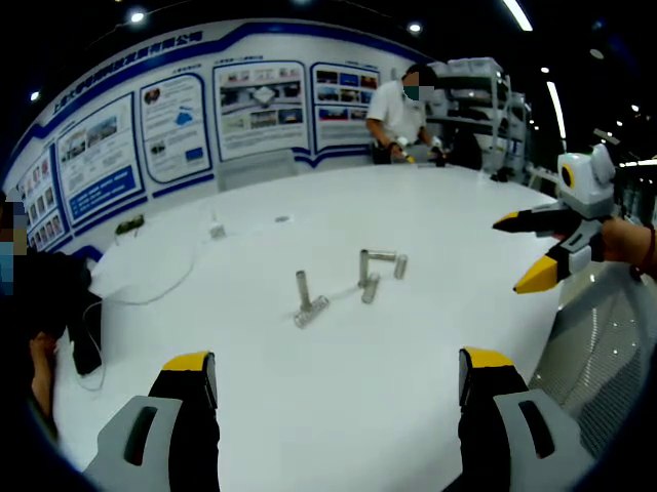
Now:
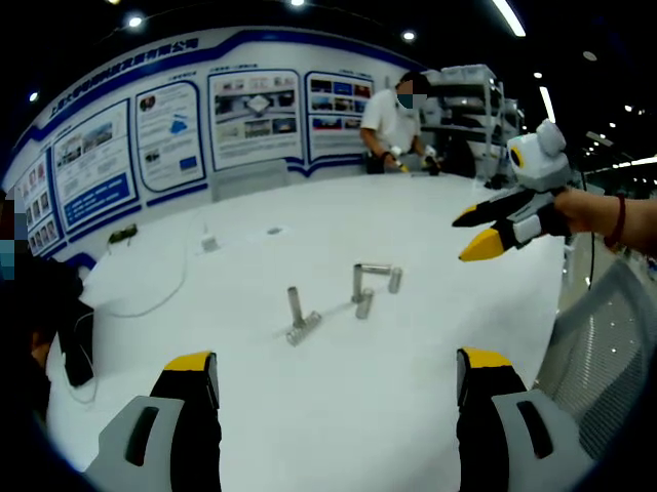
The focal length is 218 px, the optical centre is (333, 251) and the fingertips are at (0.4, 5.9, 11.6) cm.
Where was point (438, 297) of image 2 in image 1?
[443, 285]
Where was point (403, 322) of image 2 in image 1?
[408, 308]
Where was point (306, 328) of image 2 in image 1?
[313, 312]
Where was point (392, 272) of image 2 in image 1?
[398, 258]
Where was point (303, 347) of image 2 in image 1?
[310, 330]
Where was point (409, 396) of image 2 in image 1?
[414, 383]
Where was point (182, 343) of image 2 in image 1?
[190, 329]
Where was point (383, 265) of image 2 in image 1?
[389, 252]
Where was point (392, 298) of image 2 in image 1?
[398, 284]
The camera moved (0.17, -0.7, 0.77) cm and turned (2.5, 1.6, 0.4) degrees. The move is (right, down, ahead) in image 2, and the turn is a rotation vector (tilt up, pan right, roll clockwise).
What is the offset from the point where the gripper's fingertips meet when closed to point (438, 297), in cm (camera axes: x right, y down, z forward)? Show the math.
Same point in image 1: (443, 285)
Lens distortion: small
With the camera's turn undone = (443, 285) rotated by (-2.5, -1.6, -0.4) degrees = (437, 294)
Disparity in y = 294 - 297 = -3 px, too small to triangulate
Depth ≈ 29.9 cm
Right of the camera ≈ 16.0 cm
Down from the camera ≈ 7.1 cm
Offset = (right, down, depth) - fingertips = (16.0, 7.1, 29.9) - (0.4, 5.9, 11.6) = (15.6, 1.2, 18.3) cm
Is that point where the fingertips would close? no
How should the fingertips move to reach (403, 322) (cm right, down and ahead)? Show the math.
Same point in image 1: (408, 308)
Lens distortion: small
With the camera's turn undone = (408, 308) rotated by (-2.5, -1.6, -0.4) degrees = (403, 317)
Disparity in y = 317 - 322 = -5 px, too small to triangulate
Depth ≈ 26.4 cm
Right of the camera ≈ 9.2 cm
Down from the camera ≈ 9.3 cm
Offset = (right, down, depth) - fingertips = (9.2, 9.3, 26.4) - (0.4, 5.9, 11.6) = (8.8, 3.4, 14.8) cm
Is that point where the fingertips would close? no
